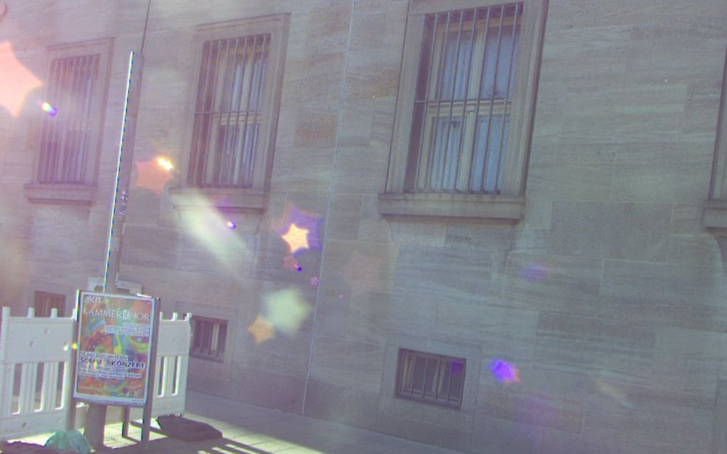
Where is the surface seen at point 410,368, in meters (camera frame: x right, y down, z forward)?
(0.54, 1.56, 7.92)

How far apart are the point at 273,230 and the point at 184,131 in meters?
2.12

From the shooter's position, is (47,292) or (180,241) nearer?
(180,241)

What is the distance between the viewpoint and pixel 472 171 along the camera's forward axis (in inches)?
299

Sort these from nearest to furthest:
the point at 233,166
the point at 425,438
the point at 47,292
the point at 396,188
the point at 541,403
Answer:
the point at 541,403 → the point at 425,438 → the point at 396,188 → the point at 233,166 → the point at 47,292

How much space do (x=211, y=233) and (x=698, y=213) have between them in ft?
19.3

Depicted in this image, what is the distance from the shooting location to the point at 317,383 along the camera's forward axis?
321 inches

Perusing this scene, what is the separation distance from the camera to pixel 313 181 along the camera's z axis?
863cm

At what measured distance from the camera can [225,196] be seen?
9.20 m

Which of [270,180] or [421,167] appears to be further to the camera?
[270,180]

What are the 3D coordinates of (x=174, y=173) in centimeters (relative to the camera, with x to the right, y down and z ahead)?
(-262, -70, 995)

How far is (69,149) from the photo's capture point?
11410mm

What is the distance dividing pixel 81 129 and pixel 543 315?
8.02 m

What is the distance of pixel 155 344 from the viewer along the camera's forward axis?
5745mm

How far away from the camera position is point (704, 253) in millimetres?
6235

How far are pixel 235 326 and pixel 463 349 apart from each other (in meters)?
3.17

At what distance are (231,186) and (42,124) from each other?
4.29 meters

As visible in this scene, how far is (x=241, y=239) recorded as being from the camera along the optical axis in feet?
29.8

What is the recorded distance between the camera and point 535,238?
7083 mm

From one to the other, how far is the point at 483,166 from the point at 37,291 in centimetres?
752

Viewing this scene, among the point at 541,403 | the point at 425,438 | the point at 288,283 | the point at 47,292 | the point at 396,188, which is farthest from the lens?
the point at 47,292

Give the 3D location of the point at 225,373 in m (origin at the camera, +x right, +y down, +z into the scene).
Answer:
(-1.78, 1.81, 8.89)

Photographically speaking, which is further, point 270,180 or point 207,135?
point 207,135
